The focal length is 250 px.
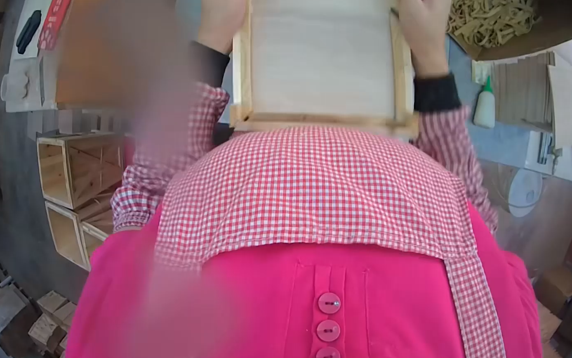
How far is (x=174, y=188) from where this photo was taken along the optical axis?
0.613 feet

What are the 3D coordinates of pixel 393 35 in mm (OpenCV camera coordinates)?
(122, -167, 241)

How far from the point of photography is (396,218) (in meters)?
0.15

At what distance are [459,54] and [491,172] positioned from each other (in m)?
0.86

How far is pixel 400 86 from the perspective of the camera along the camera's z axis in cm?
25.2

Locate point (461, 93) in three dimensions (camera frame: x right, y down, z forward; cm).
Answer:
(47.9, -23.3, 54.7)

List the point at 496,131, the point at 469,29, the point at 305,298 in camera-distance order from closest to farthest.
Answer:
the point at 305,298, the point at 469,29, the point at 496,131

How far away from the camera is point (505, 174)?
0.95 m

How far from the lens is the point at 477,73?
523 mm

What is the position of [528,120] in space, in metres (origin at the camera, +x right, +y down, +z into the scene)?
(0.598, -0.140, 0.397)

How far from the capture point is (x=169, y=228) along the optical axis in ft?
0.53

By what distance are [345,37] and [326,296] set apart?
26.4 centimetres

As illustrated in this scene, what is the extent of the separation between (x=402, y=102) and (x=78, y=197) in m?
1.01

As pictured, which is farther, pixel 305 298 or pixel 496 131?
pixel 496 131

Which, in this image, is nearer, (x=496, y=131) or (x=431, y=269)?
(x=431, y=269)

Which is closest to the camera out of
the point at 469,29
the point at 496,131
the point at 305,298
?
the point at 305,298

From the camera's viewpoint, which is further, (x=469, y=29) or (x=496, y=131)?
(x=496, y=131)

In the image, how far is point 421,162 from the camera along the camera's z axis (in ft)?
0.62

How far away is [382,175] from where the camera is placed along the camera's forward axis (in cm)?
16.7

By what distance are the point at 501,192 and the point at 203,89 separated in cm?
138.4

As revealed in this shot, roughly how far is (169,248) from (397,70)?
0.28 metres

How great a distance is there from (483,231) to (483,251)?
0.02 m

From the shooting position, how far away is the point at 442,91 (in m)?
0.24
